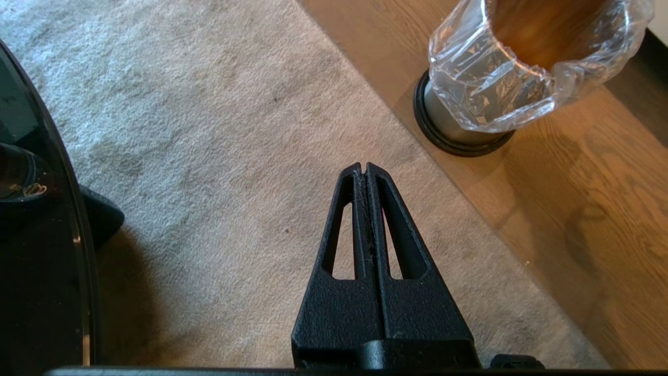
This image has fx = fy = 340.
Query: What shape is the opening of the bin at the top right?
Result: The opening of the bin is round.
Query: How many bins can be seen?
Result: Just one
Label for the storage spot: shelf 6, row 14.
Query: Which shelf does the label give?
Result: The label gives shelf 6.
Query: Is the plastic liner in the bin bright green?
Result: No, the plastic liner is clear, not bright green.
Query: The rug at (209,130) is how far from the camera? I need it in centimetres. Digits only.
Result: 72.7
